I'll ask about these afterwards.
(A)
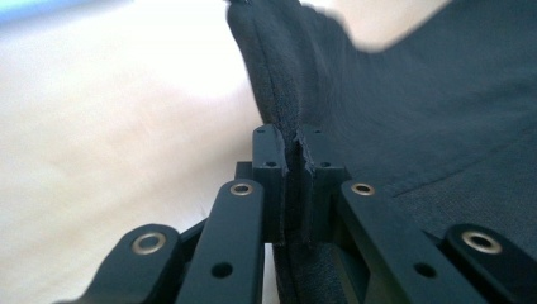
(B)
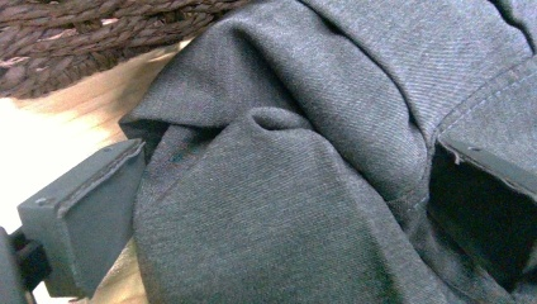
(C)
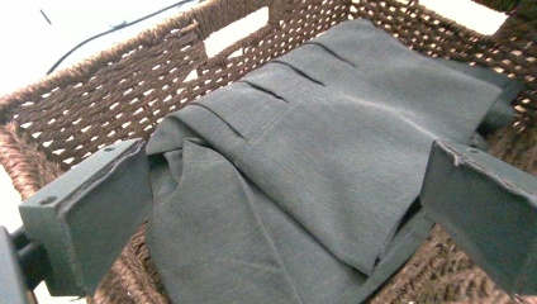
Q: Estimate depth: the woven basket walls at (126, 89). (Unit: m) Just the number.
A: 0.21
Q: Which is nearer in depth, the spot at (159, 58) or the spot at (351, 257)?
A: spot at (351, 257)
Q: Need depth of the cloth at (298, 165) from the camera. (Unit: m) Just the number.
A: 0.21
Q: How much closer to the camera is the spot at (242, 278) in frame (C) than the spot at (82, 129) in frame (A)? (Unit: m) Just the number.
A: 0.06
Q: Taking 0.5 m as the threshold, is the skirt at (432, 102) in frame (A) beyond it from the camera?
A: no
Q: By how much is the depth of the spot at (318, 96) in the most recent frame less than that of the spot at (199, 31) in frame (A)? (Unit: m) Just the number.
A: 0.06
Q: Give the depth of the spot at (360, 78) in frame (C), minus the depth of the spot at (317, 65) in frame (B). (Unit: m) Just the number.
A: 0.18
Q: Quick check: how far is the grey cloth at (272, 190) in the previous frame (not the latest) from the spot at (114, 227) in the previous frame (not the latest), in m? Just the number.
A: 0.04
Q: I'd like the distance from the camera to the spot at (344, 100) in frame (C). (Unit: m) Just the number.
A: 0.23
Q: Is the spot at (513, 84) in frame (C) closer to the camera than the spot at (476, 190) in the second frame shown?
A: no
